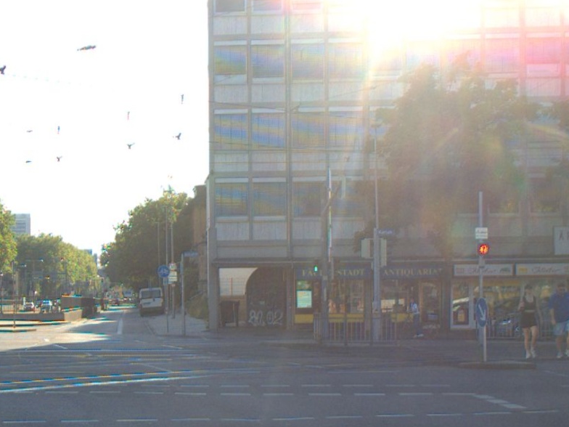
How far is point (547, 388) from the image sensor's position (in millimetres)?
19689

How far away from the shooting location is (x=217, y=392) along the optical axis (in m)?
18.7

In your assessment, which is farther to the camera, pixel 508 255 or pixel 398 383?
pixel 508 255

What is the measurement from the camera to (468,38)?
2216 inches

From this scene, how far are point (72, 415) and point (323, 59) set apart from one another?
4246cm

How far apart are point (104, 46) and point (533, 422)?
8.64 metres

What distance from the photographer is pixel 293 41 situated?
184 feet

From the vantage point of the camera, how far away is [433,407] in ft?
54.2

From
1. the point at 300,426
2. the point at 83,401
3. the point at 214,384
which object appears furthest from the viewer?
the point at 214,384

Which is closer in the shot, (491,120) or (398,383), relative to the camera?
(398,383)

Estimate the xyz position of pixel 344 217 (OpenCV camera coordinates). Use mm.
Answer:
(2742, 179, 55597)

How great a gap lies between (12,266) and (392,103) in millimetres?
20350

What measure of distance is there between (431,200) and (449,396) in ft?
110

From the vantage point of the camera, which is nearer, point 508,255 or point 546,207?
point 508,255

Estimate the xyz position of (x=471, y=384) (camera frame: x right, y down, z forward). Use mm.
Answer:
(3131, 2761, 20181)

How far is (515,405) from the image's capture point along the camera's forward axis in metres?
16.8

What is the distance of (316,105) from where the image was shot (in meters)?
55.9

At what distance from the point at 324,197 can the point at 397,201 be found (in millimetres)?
4685

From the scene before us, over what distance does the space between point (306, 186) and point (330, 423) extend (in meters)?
41.4

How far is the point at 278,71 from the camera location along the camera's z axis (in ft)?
183

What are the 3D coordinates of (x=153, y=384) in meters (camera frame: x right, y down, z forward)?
(-2.24, 2.81, 20.02)

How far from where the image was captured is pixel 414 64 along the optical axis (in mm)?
56125

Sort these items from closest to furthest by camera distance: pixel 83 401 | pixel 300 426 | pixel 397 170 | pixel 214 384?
pixel 300 426 < pixel 83 401 < pixel 214 384 < pixel 397 170
